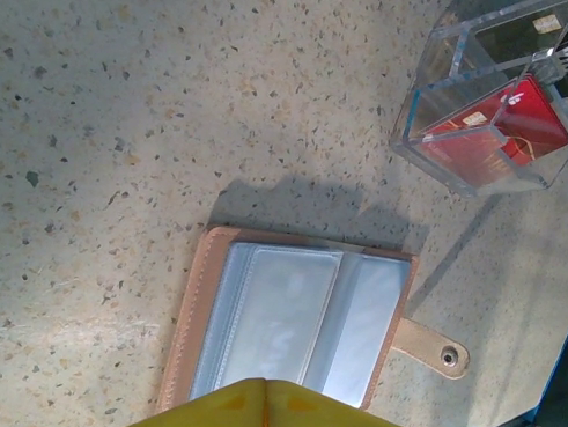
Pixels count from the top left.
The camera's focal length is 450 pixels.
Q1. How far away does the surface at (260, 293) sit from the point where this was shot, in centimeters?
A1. The surface at (260, 293) sits about 18.3 centimeters away.

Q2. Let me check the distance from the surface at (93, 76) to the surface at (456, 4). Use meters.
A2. Approximately 0.192 meters.

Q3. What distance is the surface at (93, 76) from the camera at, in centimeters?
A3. Its depth is about 12.8 centimeters.

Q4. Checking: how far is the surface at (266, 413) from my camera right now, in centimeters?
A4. Roughly 7.2 centimeters from the viewpoint.

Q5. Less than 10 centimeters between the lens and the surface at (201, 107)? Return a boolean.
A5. False

